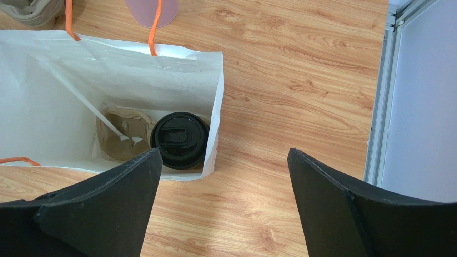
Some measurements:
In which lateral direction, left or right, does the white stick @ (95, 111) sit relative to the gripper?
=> Left
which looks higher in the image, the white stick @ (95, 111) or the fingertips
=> The white stick @ (95, 111)
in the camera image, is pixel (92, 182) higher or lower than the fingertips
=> Lower
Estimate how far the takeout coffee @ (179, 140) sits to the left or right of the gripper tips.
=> Left by 6.6 centimeters
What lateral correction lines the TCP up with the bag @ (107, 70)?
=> Left by 14.5 centimeters
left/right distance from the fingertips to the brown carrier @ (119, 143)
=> Left by 20.2 centimeters
